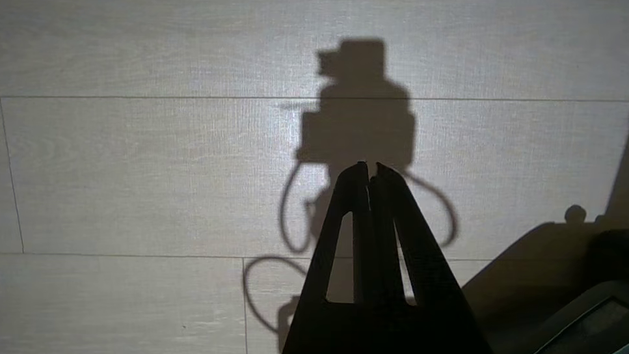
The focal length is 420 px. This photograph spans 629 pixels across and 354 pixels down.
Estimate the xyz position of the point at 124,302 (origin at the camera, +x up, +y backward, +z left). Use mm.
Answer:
(-166, -562, 250)

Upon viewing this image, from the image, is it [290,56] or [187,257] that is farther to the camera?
[187,257]

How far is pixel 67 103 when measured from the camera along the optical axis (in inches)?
20.56

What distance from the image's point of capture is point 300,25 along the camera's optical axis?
489 millimetres

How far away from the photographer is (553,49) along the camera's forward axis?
1.557ft

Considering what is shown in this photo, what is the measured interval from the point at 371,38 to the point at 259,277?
0.32 meters

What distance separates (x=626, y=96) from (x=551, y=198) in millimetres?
142

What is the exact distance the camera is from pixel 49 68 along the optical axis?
0.52m

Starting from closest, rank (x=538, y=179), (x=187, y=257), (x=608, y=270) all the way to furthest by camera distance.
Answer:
(x=608, y=270), (x=538, y=179), (x=187, y=257)

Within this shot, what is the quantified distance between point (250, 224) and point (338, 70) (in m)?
0.21

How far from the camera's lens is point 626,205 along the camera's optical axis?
19.65 inches

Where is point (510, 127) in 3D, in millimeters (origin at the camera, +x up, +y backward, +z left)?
(59, -492, -231)

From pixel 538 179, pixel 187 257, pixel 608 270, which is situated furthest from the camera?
pixel 187 257

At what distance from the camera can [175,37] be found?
19.68 inches

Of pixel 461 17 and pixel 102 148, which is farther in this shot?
pixel 102 148

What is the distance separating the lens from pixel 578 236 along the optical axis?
1.669 feet

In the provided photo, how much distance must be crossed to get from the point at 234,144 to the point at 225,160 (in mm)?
22

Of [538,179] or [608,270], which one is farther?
[538,179]

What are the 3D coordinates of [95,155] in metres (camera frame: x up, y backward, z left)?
(0.026, -0.531, 0.268)

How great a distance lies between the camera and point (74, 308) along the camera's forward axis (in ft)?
1.86

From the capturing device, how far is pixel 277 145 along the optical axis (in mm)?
512

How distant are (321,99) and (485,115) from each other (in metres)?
0.19

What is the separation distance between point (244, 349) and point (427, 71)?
42.2 centimetres
